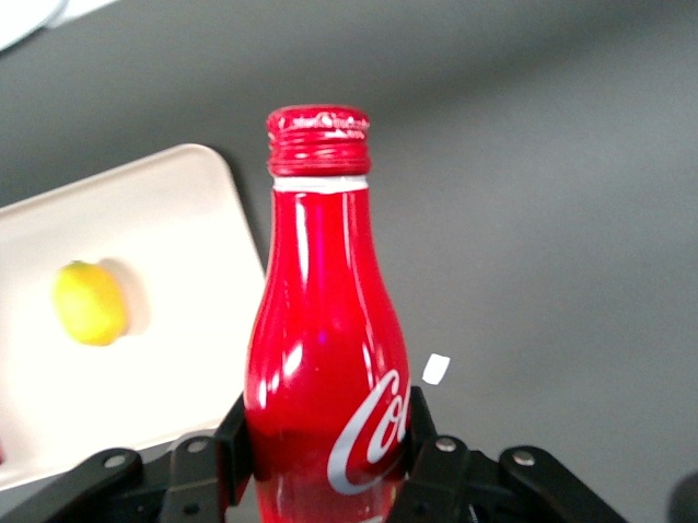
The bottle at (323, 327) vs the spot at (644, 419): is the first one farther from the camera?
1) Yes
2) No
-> 2
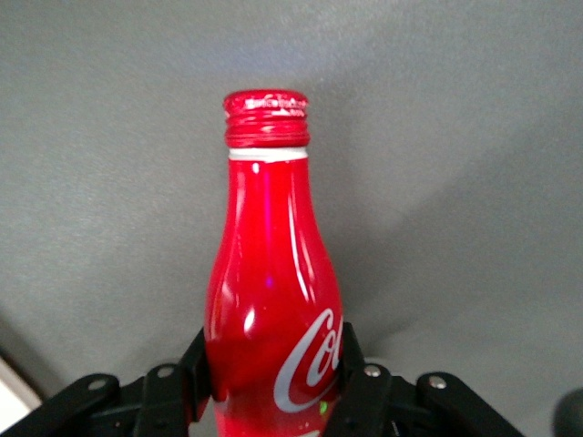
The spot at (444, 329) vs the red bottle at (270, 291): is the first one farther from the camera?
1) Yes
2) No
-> 1
